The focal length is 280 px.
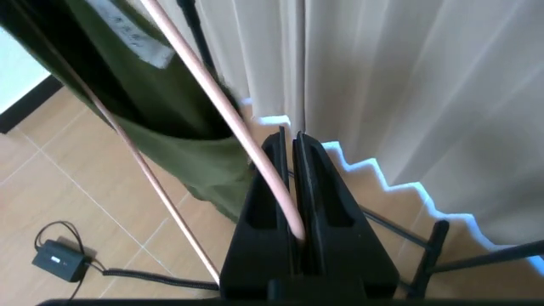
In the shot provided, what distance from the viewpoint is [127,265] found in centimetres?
110.8

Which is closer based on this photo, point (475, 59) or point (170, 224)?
point (475, 59)

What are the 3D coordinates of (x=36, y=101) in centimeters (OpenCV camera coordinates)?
(-127.2, -27.3, 150.9)

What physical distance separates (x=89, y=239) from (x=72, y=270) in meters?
0.133

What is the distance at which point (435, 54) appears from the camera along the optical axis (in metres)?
0.582

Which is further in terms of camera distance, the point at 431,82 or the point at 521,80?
the point at 431,82

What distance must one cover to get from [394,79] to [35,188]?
1591 millimetres

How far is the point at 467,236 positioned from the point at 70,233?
62.11 inches

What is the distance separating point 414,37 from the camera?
0.559 meters

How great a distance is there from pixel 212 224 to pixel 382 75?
0.838 meters

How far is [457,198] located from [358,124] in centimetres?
43.8

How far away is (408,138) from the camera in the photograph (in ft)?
2.878

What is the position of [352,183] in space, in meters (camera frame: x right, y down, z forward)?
(0.330, 0.125, 1.099)

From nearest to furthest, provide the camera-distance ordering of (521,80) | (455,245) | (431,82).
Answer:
1. (521,80)
2. (431,82)
3. (455,245)

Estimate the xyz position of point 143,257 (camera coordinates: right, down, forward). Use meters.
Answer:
(-0.504, 0.428, 1.113)

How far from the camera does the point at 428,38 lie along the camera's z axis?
0.548 m

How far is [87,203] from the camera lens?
4.078 ft

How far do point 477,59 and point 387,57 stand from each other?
169mm

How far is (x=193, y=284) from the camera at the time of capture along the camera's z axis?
1.032 m

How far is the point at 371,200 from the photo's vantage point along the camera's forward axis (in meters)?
1.057

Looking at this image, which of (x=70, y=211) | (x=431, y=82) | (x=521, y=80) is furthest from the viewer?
(x=70, y=211)

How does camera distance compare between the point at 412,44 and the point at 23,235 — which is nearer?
the point at 412,44

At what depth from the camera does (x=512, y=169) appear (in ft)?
2.362
